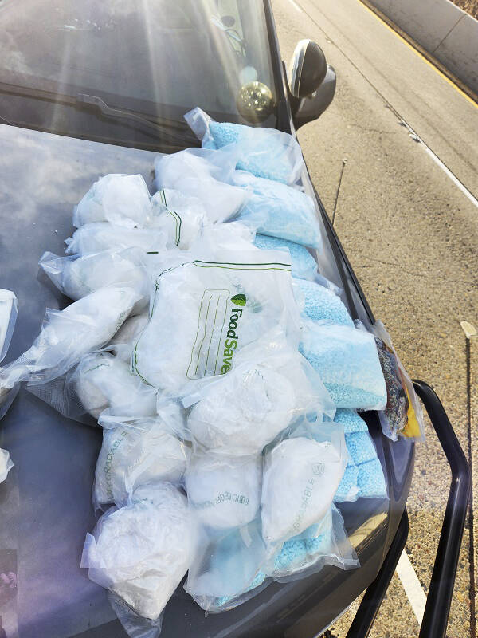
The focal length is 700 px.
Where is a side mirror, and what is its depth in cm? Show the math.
Pixel: (314, 100)
Opposite edges: (294, 125), (335, 75)
Size in the image = √((335 - 294)² + (125 - 75)²) = 65 px
Real size ≈ 21.1 cm
Distance = focal length · real size / size in the image = 700 · 21.1 / 65 = 227.2 cm
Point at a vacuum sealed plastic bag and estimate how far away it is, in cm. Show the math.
Pixel: (213, 317)
Opposite edges: (135, 369), (289, 264)
Size in the image = √((289 - 135)² + (369 - 264)²) = 186 px
Real size ≈ 39.9 cm
Distance = focal length · real size / size in the image = 700 · 39.9 / 186 = 150.2 cm
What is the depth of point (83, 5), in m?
2.012
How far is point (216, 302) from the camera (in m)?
1.505
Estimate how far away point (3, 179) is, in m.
1.713
